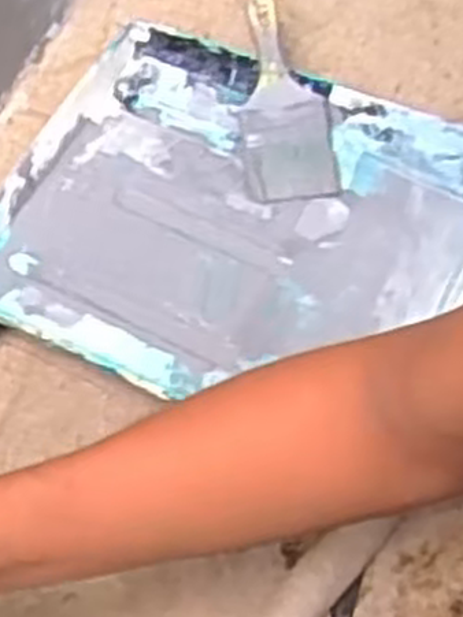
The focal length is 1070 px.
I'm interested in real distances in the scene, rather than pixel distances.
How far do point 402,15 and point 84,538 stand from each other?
68.3 cm

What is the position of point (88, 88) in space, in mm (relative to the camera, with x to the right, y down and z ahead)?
(-116, -179, 857)

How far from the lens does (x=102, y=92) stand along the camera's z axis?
86.1 cm

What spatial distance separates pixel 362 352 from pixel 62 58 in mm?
594

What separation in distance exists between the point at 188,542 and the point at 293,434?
0.06m

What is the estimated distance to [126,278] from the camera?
78.8 cm

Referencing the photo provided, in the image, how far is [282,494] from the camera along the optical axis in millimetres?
442

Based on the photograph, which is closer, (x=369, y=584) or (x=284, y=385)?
(x=284, y=385)

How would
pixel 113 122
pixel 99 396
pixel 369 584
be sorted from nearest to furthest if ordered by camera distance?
pixel 369 584 < pixel 99 396 < pixel 113 122

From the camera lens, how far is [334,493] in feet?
1.46

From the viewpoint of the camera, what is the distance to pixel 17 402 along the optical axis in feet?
2.56

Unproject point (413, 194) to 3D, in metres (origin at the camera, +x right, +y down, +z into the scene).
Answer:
(0.142, -0.089, 0.835)

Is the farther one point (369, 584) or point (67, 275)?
point (67, 275)

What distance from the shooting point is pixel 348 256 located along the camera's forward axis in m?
0.81

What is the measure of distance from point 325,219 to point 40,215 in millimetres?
217

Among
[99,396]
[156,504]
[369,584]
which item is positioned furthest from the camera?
[99,396]

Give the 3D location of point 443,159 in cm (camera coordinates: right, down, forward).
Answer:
(16.4, -11.6, 82.4)

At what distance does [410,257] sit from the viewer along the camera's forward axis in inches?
32.00

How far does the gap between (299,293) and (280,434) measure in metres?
0.36

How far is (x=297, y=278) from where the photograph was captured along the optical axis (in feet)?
2.61

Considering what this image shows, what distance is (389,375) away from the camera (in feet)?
1.43

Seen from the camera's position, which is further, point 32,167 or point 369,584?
point 32,167

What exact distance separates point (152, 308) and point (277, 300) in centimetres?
9.2
